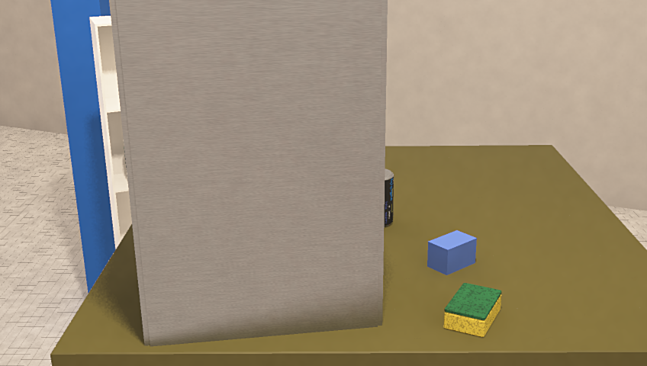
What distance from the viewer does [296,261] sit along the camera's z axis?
1175mm

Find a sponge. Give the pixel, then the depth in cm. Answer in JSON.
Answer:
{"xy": [472, 309], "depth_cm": 121.0}

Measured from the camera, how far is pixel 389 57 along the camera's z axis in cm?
447.0

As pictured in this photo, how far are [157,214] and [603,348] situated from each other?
692mm

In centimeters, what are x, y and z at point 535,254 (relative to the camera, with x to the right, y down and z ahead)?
(40.4, 13.6, 148.0)

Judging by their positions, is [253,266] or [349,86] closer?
[349,86]

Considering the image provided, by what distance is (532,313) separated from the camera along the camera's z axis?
127.0 cm

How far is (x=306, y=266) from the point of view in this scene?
46.47 inches

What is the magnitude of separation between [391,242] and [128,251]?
1.692 feet

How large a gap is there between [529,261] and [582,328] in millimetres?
241

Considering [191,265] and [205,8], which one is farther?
[191,265]

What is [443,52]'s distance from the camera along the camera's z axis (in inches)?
170.48

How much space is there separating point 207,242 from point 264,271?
9.9 cm

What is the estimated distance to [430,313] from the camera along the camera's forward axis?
4.172ft

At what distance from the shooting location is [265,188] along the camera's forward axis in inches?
44.44

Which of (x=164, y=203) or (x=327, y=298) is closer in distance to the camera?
(x=164, y=203)

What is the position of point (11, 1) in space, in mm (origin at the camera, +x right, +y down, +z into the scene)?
(-2204, -1278, 5488)

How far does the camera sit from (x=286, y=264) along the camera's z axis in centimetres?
117.4
